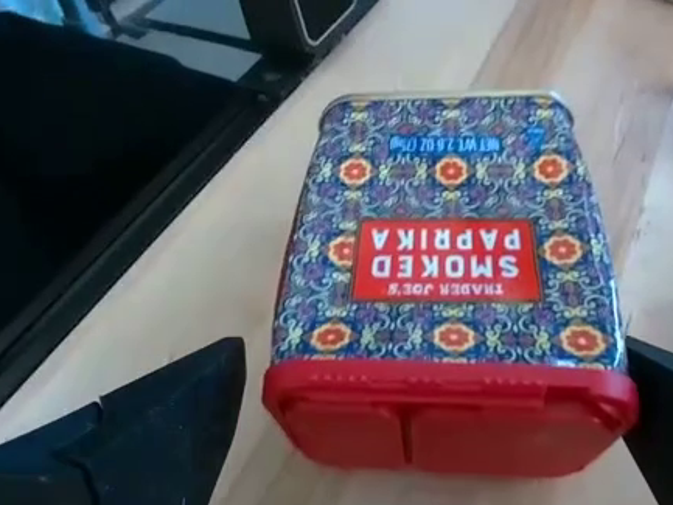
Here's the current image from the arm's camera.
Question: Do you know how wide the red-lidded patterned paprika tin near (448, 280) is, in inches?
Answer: Around 2.5 inches, I'd say.

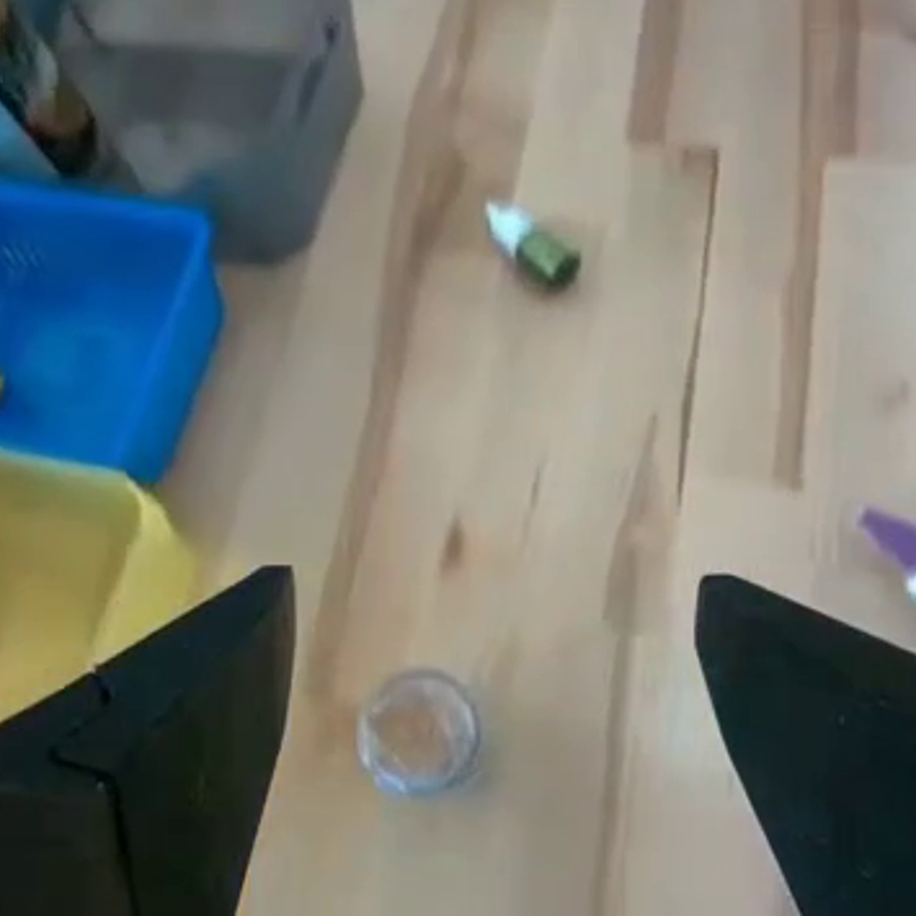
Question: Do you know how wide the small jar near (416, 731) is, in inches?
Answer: Around 1.5 inches, I'd say.

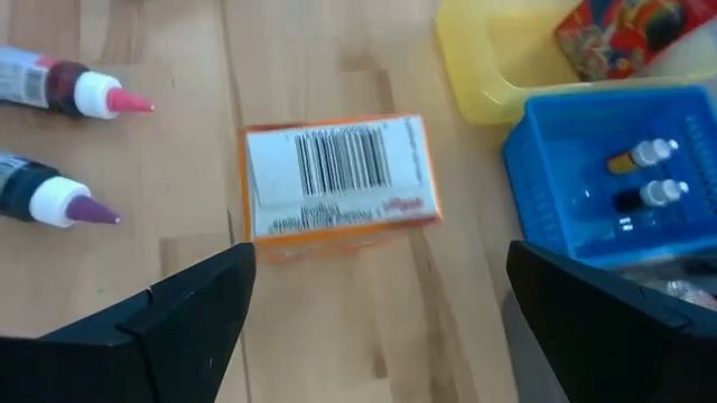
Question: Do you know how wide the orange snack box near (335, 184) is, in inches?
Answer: Around 1.7 inches, I'd say.

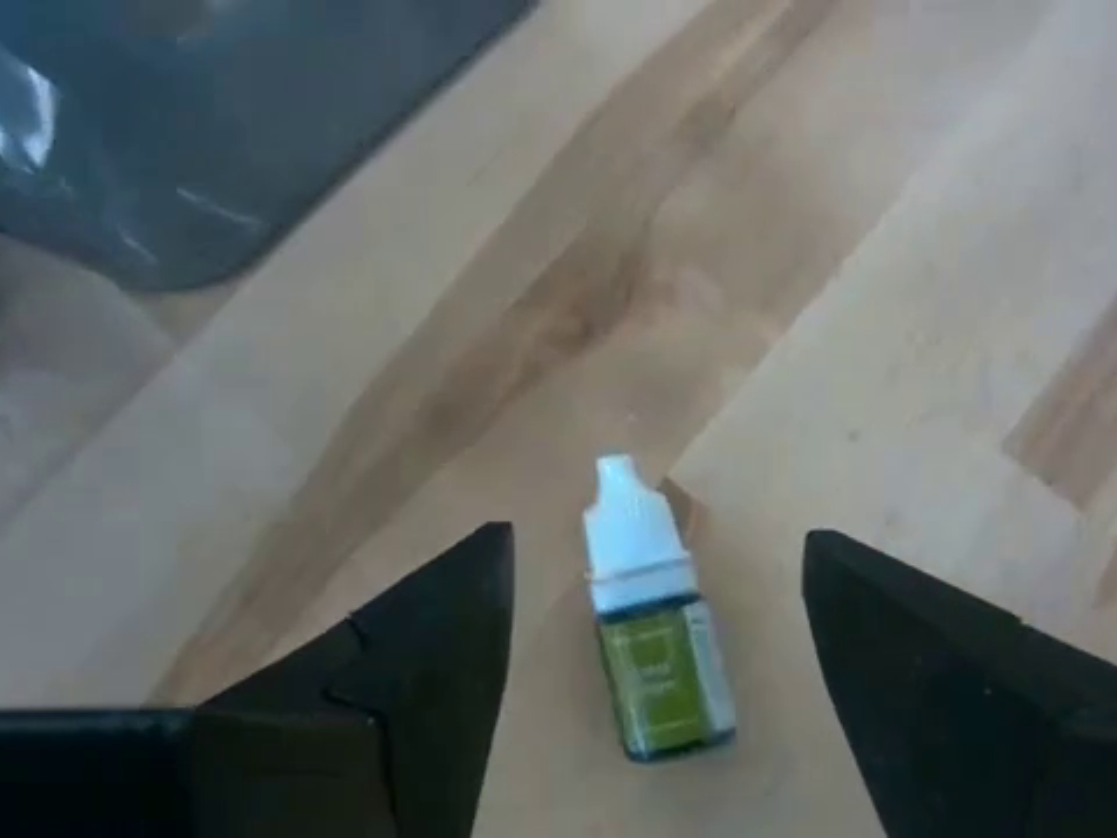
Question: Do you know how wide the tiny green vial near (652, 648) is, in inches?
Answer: Around 0.7 inches, I'd say.

